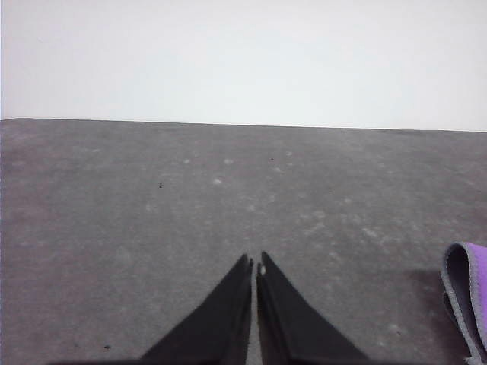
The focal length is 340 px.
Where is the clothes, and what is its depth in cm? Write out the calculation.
Position in the image: (466, 292)
Opposite edges: (464, 242), (464, 340)
Size in the image = 340 - 242 = 98 px
Actual size ~ 7.8 cm
Depth = focal length * actual size / size in the image = 340 * 7.8 / 98 = 27.1 cm
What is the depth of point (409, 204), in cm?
46.8
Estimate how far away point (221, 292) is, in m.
0.10
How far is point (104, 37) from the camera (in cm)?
64.2
